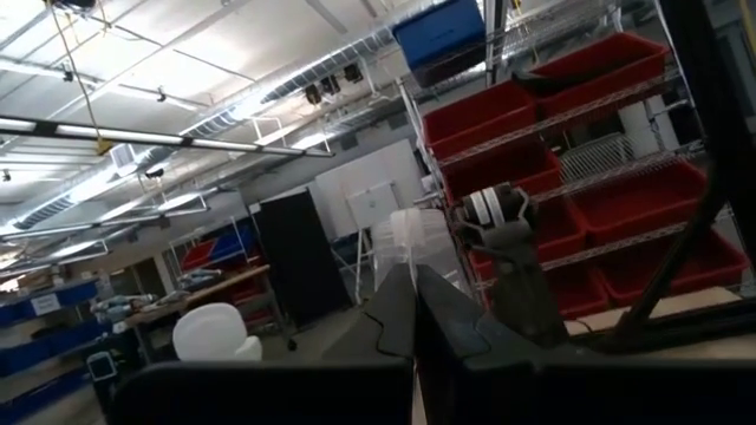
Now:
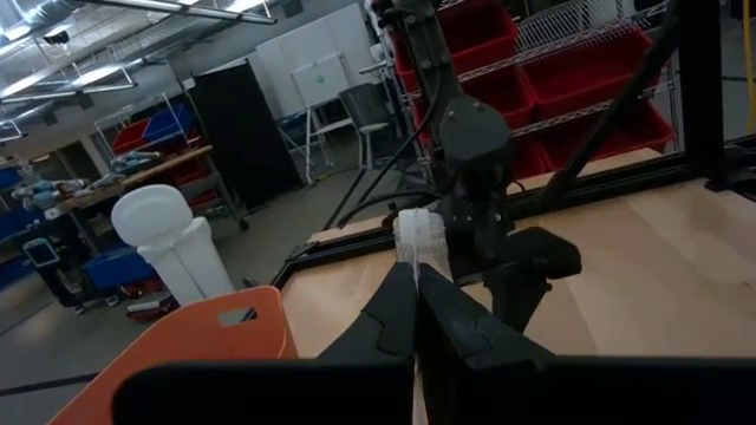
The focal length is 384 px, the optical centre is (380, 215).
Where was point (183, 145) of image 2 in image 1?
[243, 264]
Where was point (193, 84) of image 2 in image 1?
[258, 208]
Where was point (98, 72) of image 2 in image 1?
[180, 199]
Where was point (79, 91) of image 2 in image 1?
[162, 215]
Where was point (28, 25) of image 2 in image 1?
[137, 164]
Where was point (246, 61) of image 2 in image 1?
[306, 189]
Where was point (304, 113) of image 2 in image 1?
[355, 234]
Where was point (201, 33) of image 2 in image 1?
[269, 166]
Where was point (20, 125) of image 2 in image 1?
[108, 243]
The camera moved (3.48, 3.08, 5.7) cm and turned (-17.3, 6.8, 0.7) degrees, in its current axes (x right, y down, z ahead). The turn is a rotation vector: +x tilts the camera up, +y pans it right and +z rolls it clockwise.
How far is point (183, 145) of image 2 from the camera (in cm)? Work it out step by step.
In image 1: (243, 264)
Lens distortion: small
Corrected for the turn = (243, 264) rotated by (17.3, -6.8, -0.7) degrees = (188, 149)
Parallax in x = 188 - 183 = 5 px, too small to triangulate
Depth ≈ 437.6 cm
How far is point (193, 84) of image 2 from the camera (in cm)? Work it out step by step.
In image 1: (258, 208)
Lens distortion: small
Corrected for the turn = (258, 208) rotated by (17.3, -6.8, -0.7) degrees = (196, 86)
Parallax in x = 196 - 193 = 3 px, too small to triangulate
Depth ≈ 406.9 cm
